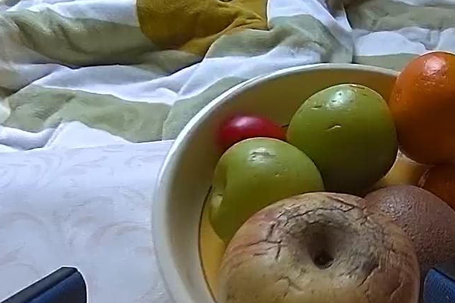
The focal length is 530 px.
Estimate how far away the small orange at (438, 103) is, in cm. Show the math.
True size ≈ 5.4 cm
Endpoints: (424, 53), (453, 158)
Size in pixels = √((453 − 424)² + (158 − 53)²) = 109 px
Distance = focal length × true size / size in pixels = 530 × 5.4 / 109 = 26.3 cm
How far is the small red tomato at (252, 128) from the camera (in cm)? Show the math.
True size ≈ 3.0 cm
Endpoints: (217, 134), (277, 124)
Size in pixels = √((277 − 217)² + (134 − 124)²) = 61 px
Distance = focal length × true size / size in pixels = 530 × 3.0 / 61 = 26.1 cm
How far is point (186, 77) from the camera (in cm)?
58.7
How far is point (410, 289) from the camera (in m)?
0.16
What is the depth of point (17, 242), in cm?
24.4
